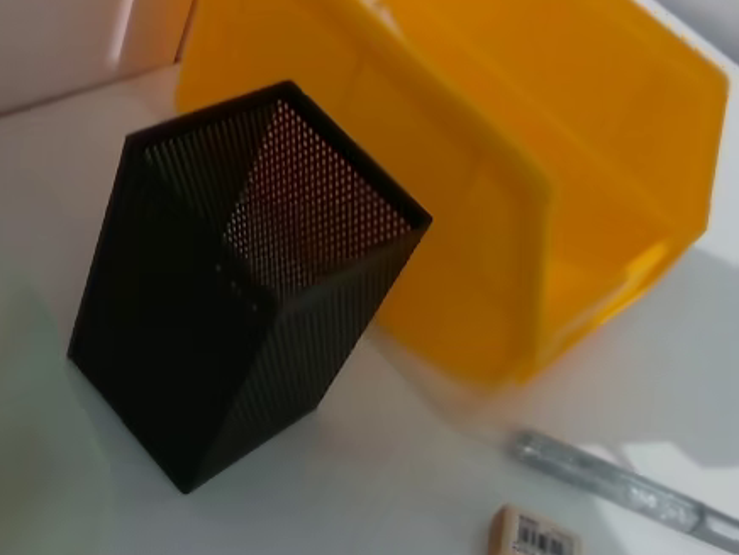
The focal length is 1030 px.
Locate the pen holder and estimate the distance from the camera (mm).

(243, 277), 289 millimeters

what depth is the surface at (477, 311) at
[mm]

404

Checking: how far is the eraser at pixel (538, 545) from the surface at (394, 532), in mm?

54

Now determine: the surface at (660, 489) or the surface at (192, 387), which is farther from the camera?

surface at (660, 489)

